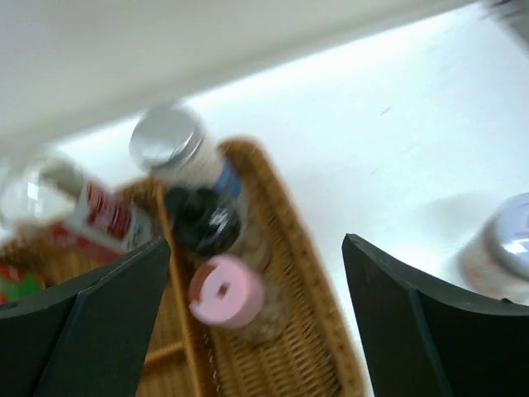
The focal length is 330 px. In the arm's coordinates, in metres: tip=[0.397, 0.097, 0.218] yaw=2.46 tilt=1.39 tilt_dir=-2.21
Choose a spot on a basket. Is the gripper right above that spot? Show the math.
Basket: pixel (195, 360)
Where the gripper would land: (311, 316)
Gap right in the picture ~ -0.093 m
Gap up in the picture ~ -0.039 m
Picture right, in the arm's axes = (cos(yaw), sin(yaw)) = (cos(2.46), sin(2.46)) = (-0.777, 0.630)
Picture up, in the arm's axes = (-sin(yaw), cos(yaw)) = (-0.630, -0.777)
Move = gap right * picture right + gap up * picture up = -0.093 * (-0.777, 0.630) + (-0.039) * (-0.630, -0.777) = (0.097, -0.028) m
Target = tip + move = (0.397, 0.097) + (0.097, -0.028) = (0.494, 0.069) m
Distance to move = sqrt(0.097**2 + (-0.028)**2) = 0.101 m
Lined up (within 0.02 m)? 0.101 >= 0.02, so no
